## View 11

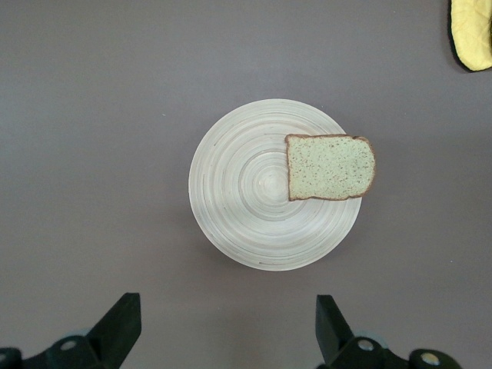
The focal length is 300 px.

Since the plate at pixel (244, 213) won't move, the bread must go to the left in the image to meet it.
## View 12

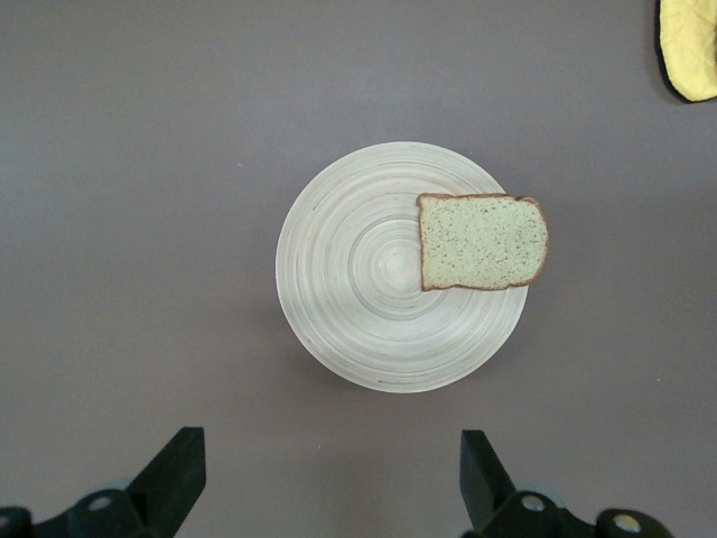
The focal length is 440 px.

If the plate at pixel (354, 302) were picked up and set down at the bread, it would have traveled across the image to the right.
